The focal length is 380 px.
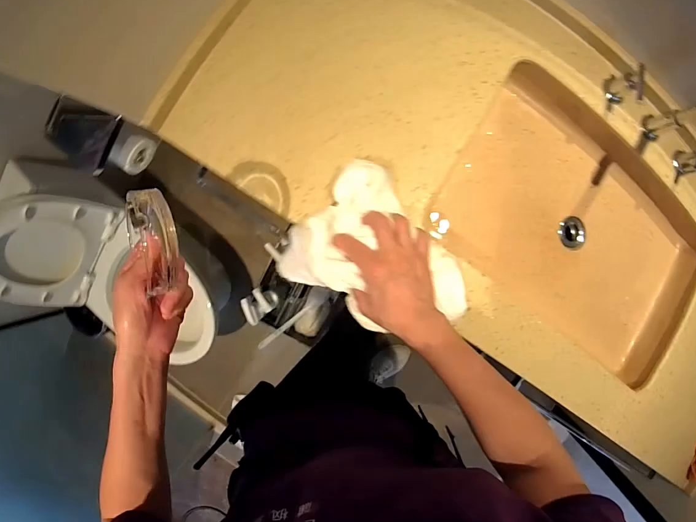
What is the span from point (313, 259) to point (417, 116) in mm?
264

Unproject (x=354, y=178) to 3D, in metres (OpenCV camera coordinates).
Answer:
(0.008, -0.109, 0.494)

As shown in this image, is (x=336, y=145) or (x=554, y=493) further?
(x=336, y=145)

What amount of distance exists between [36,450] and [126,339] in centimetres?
177.4

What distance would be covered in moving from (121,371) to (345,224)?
12.95 inches

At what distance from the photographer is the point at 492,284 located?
1.789 ft

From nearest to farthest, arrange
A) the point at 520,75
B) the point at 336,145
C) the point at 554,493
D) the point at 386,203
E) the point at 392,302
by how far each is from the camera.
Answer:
1. the point at 554,493
2. the point at 392,302
3. the point at 386,203
4. the point at 336,145
5. the point at 520,75

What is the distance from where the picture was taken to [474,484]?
10.43 inches

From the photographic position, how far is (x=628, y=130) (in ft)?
1.68

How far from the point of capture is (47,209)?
733 millimetres

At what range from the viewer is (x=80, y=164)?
986mm

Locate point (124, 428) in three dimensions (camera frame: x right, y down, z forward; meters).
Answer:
(-0.228, 0.174, 0.311)

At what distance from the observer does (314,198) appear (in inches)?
21.44

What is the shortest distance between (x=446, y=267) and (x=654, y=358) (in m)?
0.54

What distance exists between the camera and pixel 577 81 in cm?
51.4

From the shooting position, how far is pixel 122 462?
302 millimetres

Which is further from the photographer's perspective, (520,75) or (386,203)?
(520,75)

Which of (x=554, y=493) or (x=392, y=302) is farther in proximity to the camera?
(x=392, y=302)

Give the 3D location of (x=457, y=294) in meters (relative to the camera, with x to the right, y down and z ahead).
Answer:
(0.154, 0.047, 0.514)

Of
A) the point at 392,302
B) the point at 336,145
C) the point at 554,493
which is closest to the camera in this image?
the point at 554,493

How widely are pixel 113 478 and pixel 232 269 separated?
1091 millimetres

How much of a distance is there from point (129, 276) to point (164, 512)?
25.5 cm

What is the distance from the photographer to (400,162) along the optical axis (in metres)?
0.53
